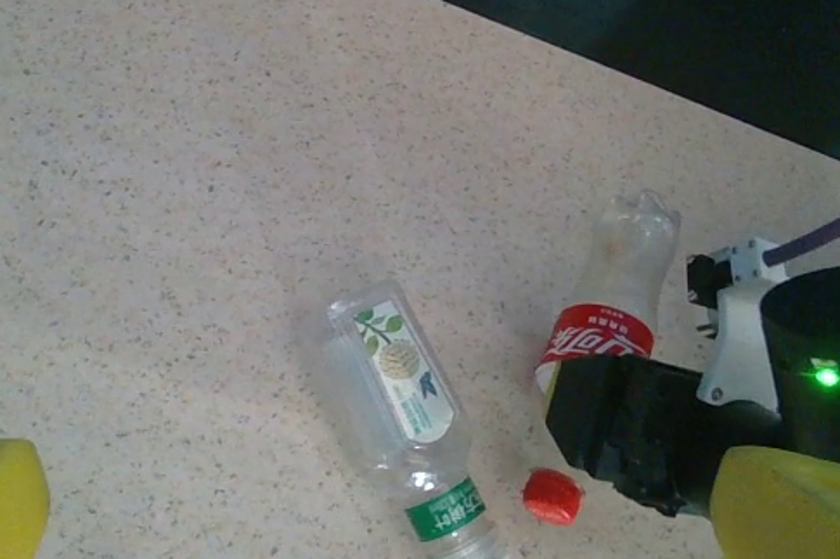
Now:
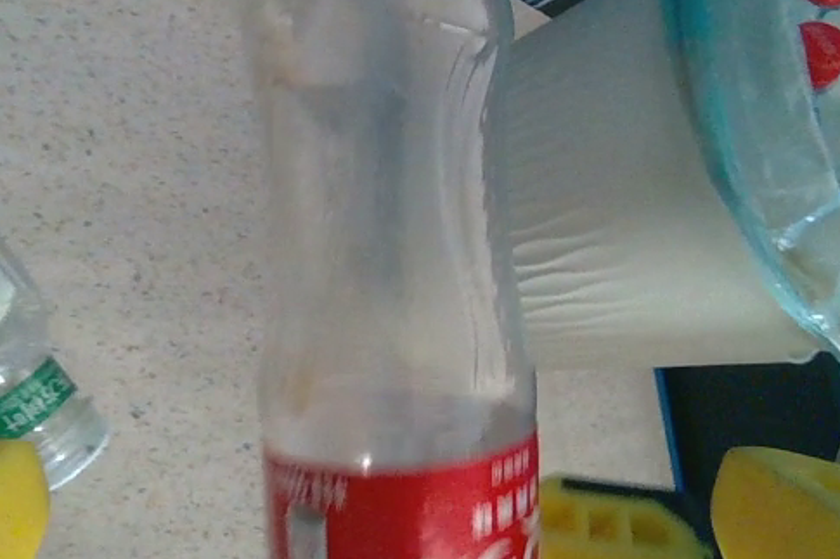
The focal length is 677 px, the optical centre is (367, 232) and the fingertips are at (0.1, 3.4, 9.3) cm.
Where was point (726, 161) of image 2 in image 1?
out of view
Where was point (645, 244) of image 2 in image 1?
out of view
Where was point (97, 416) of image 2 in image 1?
[498, 539]
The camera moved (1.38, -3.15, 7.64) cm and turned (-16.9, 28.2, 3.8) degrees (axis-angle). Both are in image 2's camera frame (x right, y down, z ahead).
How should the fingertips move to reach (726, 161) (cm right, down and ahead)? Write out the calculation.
Same point in image 1: out of view, so can't triangulate
Depth by eye ~ 28.3 cm
Right of the camera ~ 15.2 cm
Down from the camera ~ -3.0 cm
From the fingertips = (right, down, depth) - fingertips = (15.2, -3.0, 28.3) - (0.1, 3.4, 9.3) = (15.1, -6.4, 19.0) cm
Between the fingers? no
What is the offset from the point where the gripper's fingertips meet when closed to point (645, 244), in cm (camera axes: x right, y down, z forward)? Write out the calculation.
Same point in image 1: out of view, so can't triangulate
Depth by eye ~ 32.5 cm
Right of the camera = (x - centre x) * depth / focal length = (645 - 367) * 32.5 / 677 = 13.3 cm
Down from the camera = (y - centre y) * depth / focal length = (244 - 232) * 32.5 / 677 = 0.6 cm
From the fingertips = (right, down, depth) - fingertips = (13.3, 0.6, 32.5) - (0.1, 3.4, 9.3) = (13.2, -2.8, 23.2) cm
Between the fingers? no
